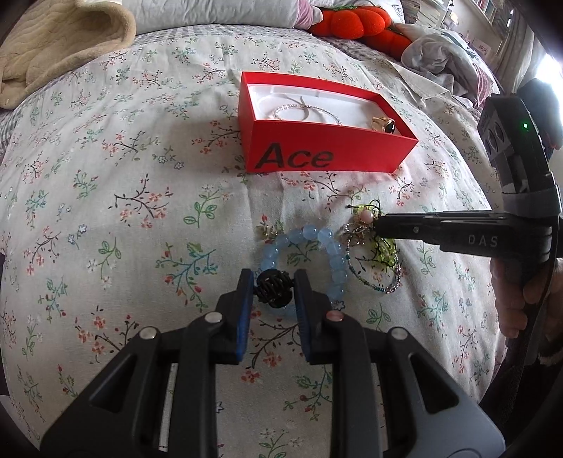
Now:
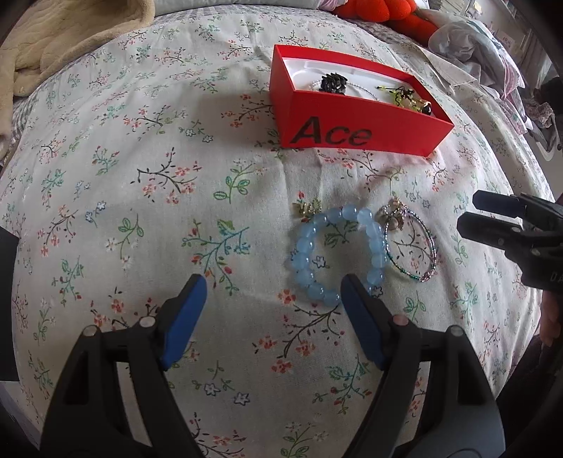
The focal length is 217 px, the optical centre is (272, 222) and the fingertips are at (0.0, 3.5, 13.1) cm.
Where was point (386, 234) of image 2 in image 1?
[348, 250]
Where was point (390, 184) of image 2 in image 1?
[351, 203]
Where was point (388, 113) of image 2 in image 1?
[350, 135]
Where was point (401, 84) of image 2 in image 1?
[366, 103]
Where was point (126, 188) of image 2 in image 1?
[105, 213]
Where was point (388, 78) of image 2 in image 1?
[353, 98]
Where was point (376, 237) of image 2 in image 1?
[336, 255]
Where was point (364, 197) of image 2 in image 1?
[324, 217]
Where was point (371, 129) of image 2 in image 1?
[332, 151]
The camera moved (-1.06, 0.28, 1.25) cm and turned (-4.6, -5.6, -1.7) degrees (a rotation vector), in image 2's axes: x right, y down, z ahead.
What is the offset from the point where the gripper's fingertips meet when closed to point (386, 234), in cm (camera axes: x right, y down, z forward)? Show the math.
Same point in image 1: (348, 250)
Lens distortion: too large to triangulate
Estimated depth: about 14.4 cm
Right of the camera: about 8.4 cm
Down from the camera: about 0.9 cm
From the fingertips = (right, down, depth) - fingertips = (8.4, 0.9, 14.4) - (0.0, 3.5, 13.1) = (8.4, -2.6, 1.3) cm
Between the fingers? no
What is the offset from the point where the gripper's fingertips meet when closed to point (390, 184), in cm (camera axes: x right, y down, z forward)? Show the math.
Same point in image 1: (351, 203)
Lens distortion: too large to triangulate
Estimated depth: about 15.9 cm
Right of the camera: about 9.8 cm
Down from the camera: about -3.1 cm
From the fingertips = (right, down, depth) - fingertips = (9.8, -3.1, 15.9) - (0.0, 3.5, 13.1) = (9.8, -6.6, 2.8) cm
Between the fingers? no
